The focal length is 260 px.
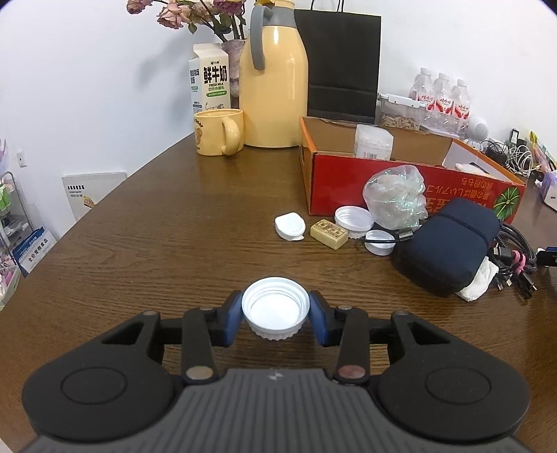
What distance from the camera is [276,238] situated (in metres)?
0.250

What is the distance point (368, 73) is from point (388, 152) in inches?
14.07

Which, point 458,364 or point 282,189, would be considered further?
point 282,189

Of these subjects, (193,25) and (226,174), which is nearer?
(226,174)

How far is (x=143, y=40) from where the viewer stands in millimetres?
568

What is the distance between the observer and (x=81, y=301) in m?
0.172

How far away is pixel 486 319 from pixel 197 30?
34.21 inches

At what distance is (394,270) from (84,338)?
0.260 meters

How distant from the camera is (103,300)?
6.91 inches

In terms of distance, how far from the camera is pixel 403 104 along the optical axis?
0.498 metres

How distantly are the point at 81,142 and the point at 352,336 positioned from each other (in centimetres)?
113.6

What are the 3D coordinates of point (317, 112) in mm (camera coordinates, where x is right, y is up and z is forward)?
(97, 289, 570)

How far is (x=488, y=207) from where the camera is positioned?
262mm

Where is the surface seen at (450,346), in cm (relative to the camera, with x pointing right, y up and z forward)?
(5.3, -3.5, 6.2)

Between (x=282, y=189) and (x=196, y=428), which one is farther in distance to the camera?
(x=282, y=189)

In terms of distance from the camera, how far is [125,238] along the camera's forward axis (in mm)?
246

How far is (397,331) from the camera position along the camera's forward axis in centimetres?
8.2
